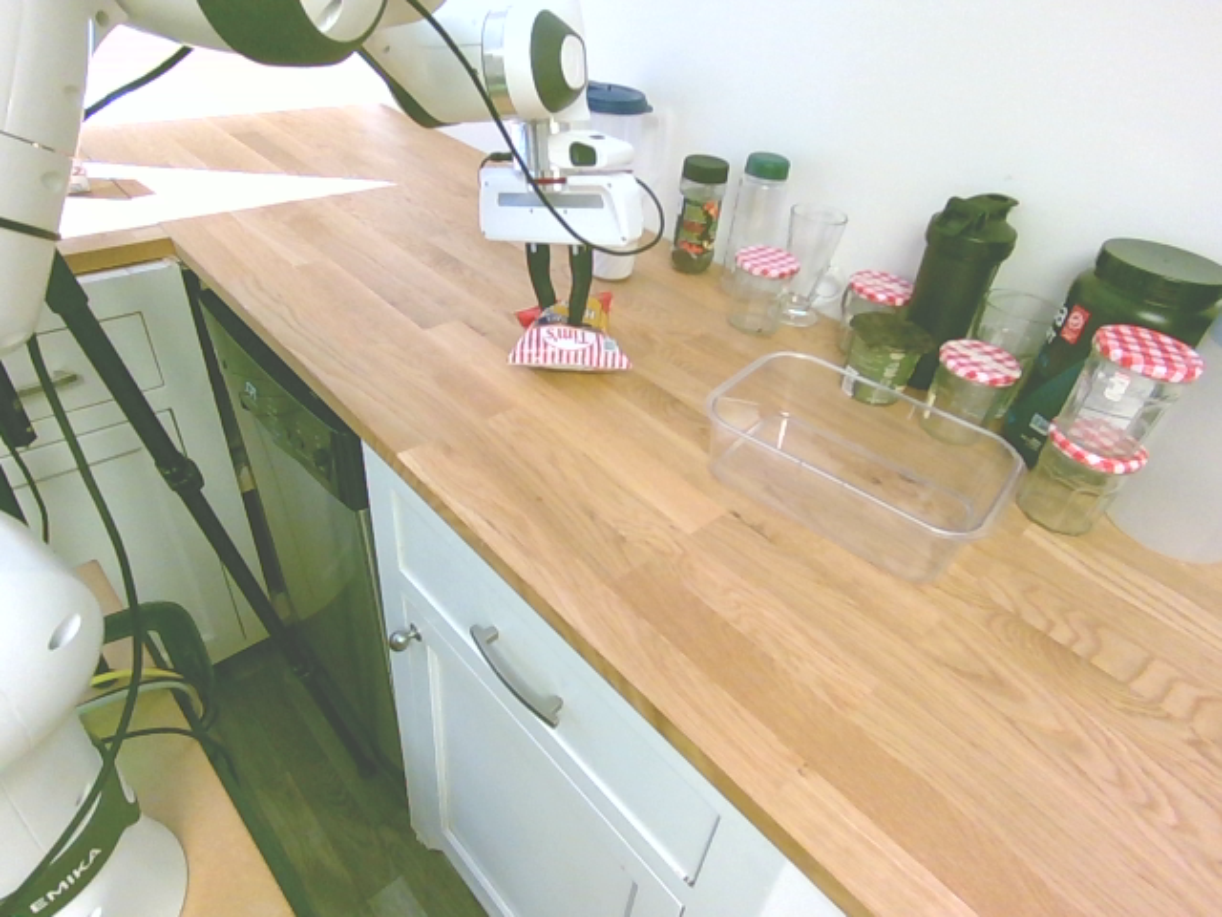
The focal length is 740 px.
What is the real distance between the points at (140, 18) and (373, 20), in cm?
10.4
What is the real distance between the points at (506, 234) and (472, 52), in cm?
22.4
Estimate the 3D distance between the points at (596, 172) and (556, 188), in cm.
6.0
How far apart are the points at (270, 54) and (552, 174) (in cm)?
47.9
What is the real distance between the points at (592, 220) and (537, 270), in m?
0.10
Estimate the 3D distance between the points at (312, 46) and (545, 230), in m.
0.51
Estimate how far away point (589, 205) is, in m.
0.79
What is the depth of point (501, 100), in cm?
67.9
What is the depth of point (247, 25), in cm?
31.5
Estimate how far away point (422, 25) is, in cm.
66.6
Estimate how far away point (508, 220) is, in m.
0.85
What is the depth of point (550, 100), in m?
0.68
